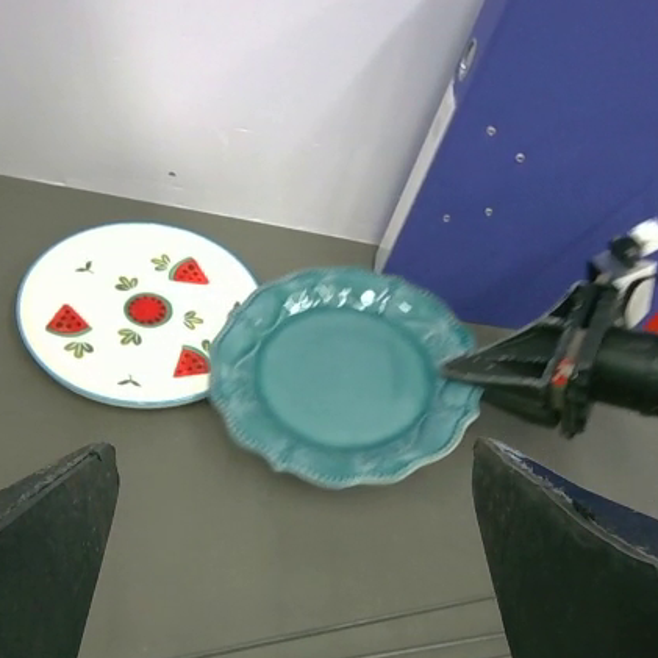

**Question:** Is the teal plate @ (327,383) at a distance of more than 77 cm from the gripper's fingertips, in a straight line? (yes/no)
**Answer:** No

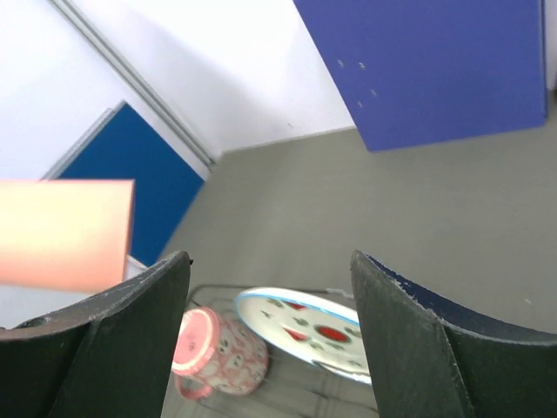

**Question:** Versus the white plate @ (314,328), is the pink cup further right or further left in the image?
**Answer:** Left

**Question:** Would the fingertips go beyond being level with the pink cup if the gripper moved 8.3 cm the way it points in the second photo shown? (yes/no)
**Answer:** Yes

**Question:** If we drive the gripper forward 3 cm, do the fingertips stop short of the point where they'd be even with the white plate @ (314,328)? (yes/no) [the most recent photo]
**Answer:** Yes

